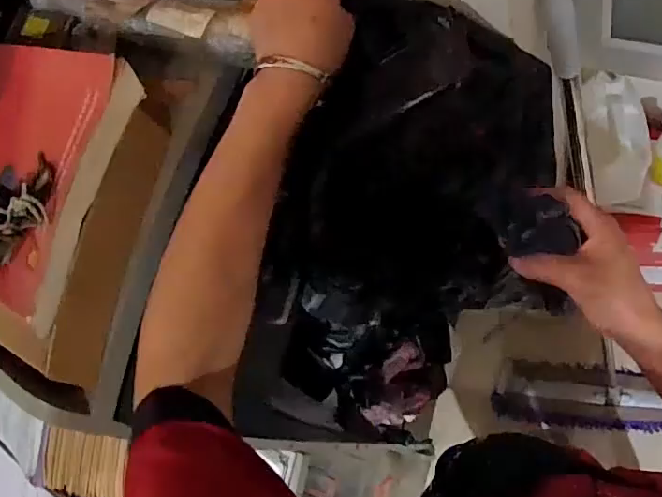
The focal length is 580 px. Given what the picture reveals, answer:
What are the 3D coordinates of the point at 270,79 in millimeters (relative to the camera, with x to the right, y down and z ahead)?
(-43, -106, 365)

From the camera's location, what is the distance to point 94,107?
1.360 feet

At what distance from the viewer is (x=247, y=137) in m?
0.353

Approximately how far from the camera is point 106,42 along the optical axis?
508 millimetres

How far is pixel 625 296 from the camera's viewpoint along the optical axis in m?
0.344

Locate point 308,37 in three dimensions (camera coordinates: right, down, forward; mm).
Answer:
(-19, -134, 362)

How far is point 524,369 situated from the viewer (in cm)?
126.1

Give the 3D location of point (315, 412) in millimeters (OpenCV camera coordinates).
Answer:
(-39, 272, 944)

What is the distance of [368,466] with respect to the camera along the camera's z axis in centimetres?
119.1

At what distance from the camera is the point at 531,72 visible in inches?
17.24

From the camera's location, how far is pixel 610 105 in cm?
73.2

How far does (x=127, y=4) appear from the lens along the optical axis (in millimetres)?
489
